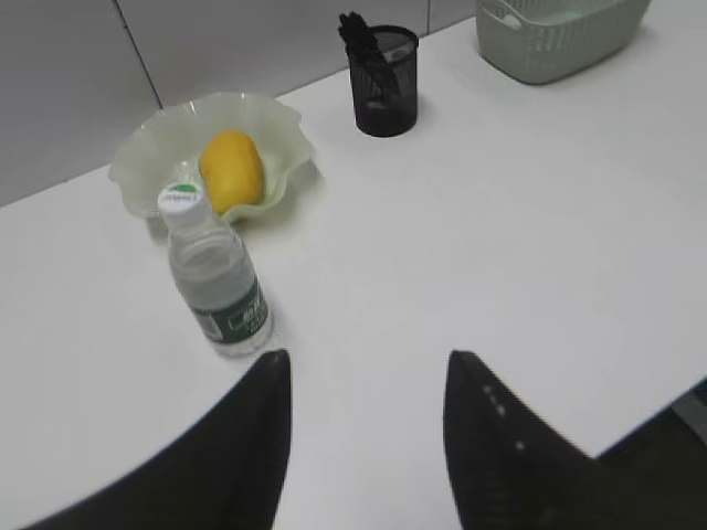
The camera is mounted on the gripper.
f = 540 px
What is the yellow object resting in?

It is resting in a pale bowl with a wavy rim.

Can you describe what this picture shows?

A white table holds a clear bottle with a white cap, a wavy-rimmed bowl with a yellow object inside, a black mesh cup with dark items in it and a grey-green basket, with two dark gripper fingers in the foreground.

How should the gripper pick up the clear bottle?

Grip it gently around the middle and keep it upright, since squeezing too hard could crush the plastic.

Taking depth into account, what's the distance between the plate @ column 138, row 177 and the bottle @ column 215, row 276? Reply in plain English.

The actual distance between the plate @ column 138, row 177 and the bottle @ column 215, row 276 is close to 252 millimeters.

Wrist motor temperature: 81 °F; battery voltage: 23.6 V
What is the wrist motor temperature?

The wrist motor temperature is 81 °F.

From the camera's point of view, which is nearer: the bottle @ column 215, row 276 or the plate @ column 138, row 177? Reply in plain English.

Between the bottle @ column 215, row 276 and the plate @ column 138, row 177, the one that comes first in depth is the bottle.

